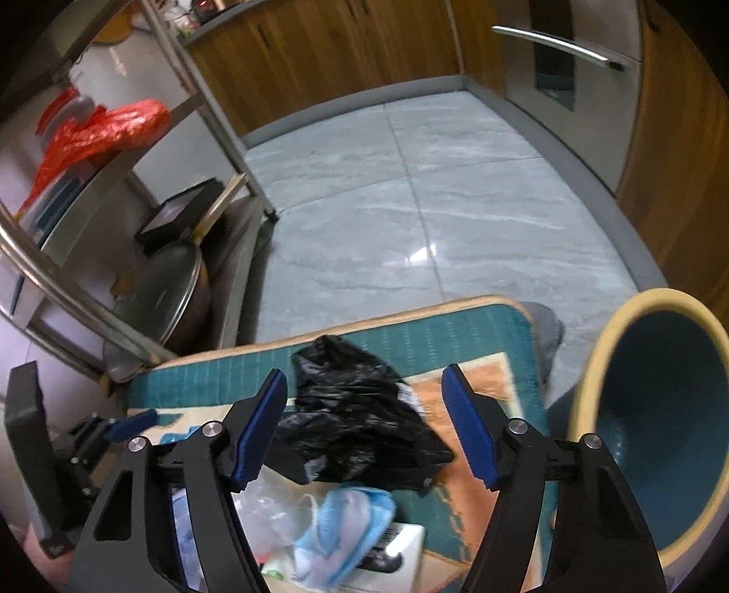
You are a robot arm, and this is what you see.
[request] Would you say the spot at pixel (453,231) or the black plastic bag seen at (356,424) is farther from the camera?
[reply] spot at pixel (453,231)
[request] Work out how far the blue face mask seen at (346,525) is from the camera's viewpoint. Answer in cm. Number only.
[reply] 12.5
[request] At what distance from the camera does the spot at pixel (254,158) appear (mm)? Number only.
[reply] 1206
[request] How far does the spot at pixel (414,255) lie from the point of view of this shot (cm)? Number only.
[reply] 59.1
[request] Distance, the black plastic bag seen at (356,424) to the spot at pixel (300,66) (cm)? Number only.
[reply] 144.7
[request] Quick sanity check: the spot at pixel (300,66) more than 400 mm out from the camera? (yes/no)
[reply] yes
